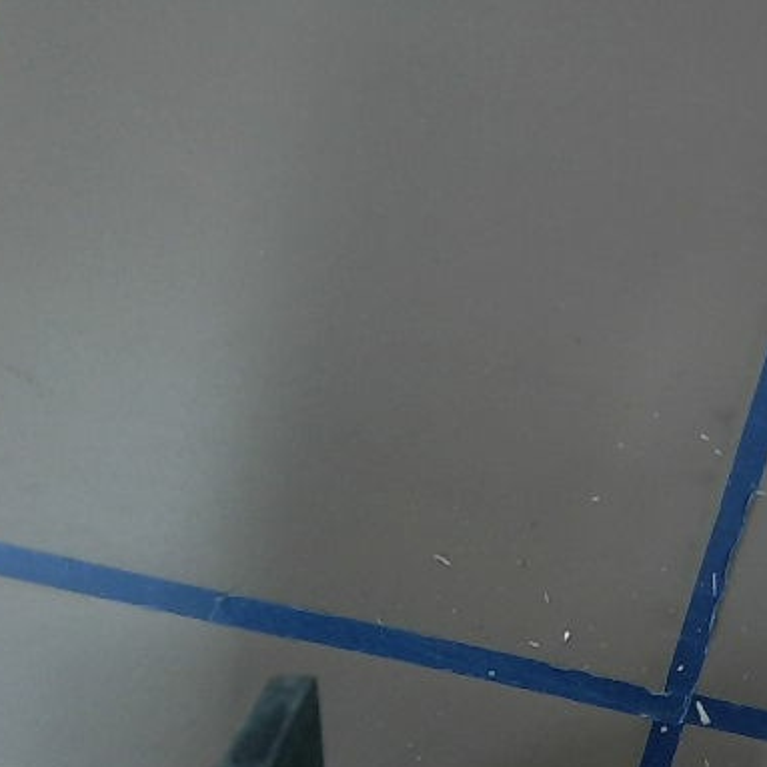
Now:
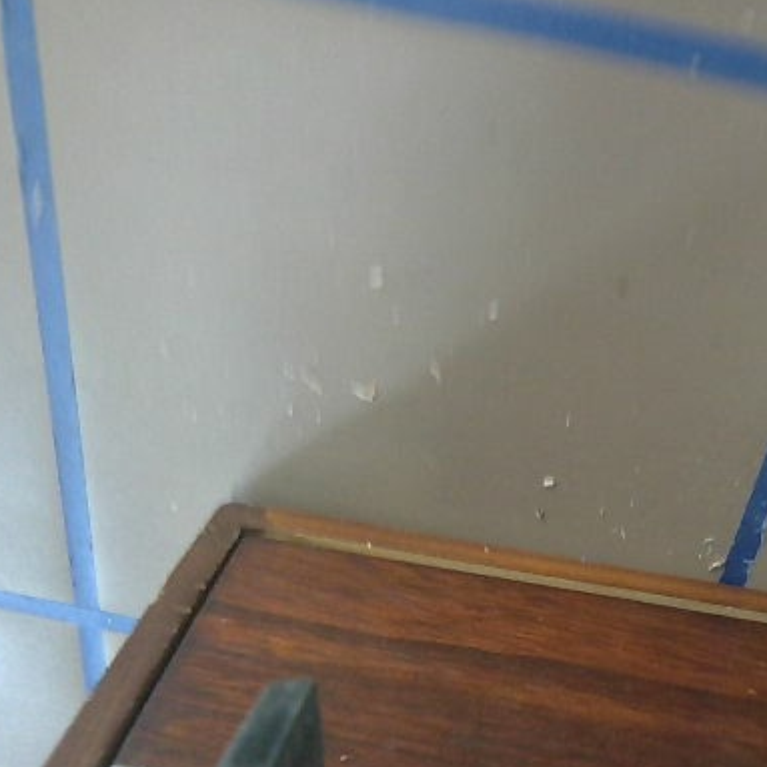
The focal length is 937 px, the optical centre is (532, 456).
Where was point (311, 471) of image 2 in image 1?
out of view
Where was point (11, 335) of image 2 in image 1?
out of view
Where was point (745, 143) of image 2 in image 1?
[542, 714]
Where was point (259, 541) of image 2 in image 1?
out of view
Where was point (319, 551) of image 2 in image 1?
out of view
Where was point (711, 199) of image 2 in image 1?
[513, 759]
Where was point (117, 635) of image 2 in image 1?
out of view
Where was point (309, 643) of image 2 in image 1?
out of view
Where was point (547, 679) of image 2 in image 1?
out of view
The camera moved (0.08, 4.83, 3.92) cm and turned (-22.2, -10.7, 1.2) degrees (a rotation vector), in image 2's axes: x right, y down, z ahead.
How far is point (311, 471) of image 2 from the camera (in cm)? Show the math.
Match in image 1: out of view, so can't triangulate
Estimated depth ~ 32.0 cm
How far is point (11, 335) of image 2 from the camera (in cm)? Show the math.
Match in image 1: out of view, so can't triangulate
Estimated depth ~ 30.5 cm
